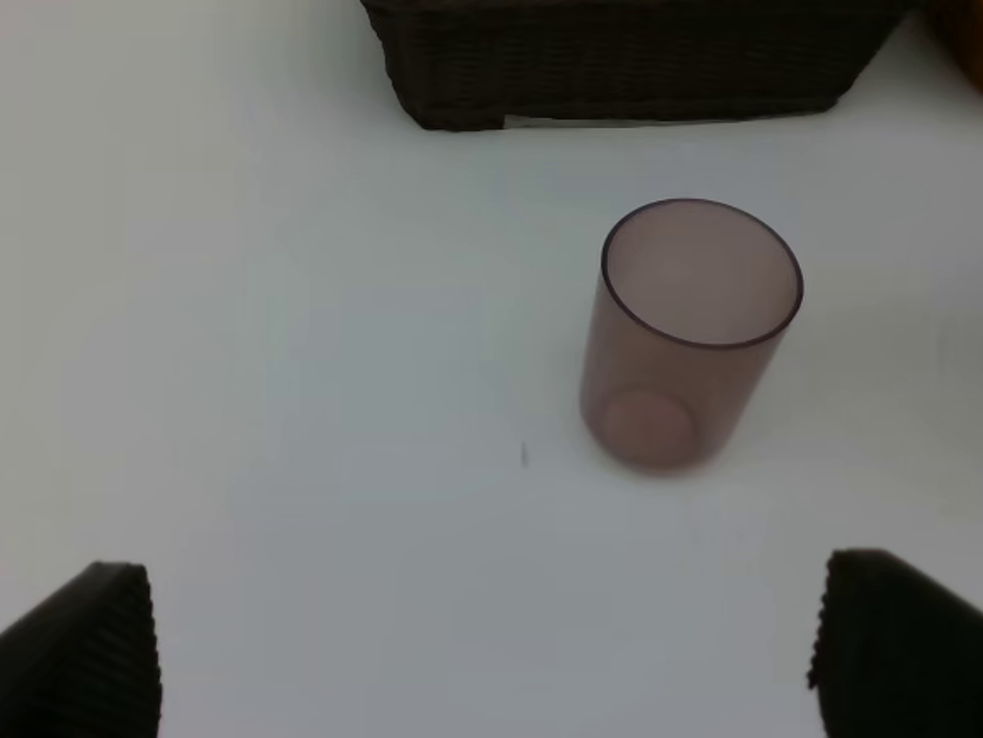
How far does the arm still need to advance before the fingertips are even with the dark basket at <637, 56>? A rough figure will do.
16 inches

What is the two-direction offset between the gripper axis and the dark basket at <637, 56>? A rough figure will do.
Right 3 inches, then up 0 inches

